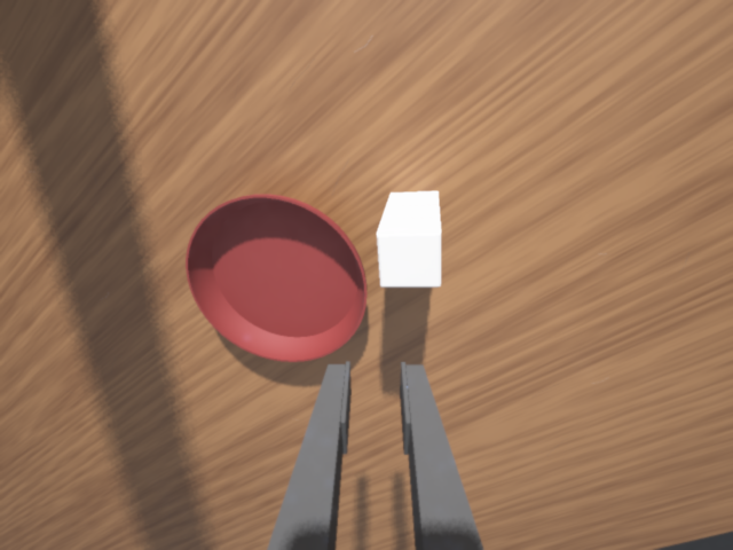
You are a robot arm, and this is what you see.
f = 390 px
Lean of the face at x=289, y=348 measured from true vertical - 23 degrees
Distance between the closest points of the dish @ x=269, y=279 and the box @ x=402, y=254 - 17 millimeters
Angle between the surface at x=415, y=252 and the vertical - 90 degrees
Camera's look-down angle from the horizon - 62 degrees
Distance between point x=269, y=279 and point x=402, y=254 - 108 millimeters
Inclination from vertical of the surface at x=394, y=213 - 0 degrees
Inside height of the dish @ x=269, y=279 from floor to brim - 15 millimeters
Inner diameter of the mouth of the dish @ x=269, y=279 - 101 millimeters
